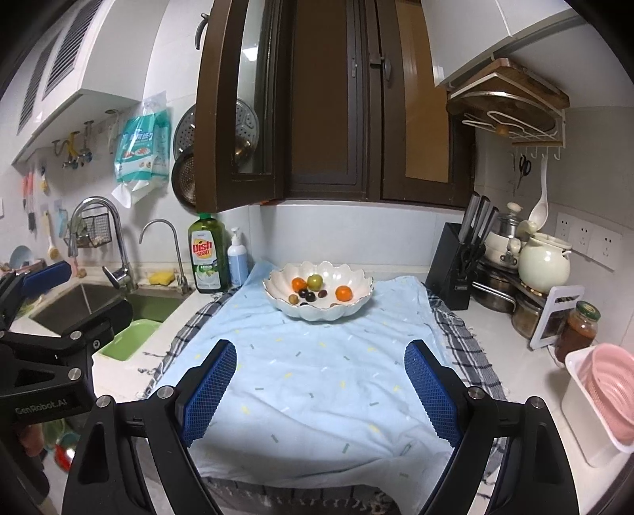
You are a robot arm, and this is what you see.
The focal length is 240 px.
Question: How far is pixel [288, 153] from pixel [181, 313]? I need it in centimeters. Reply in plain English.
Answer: Approximately 62.8 cm.

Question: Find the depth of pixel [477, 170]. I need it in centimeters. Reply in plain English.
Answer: I'd estimate 67.9 cm.

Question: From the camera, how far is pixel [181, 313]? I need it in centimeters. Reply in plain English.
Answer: Roughly 57.9 cm.

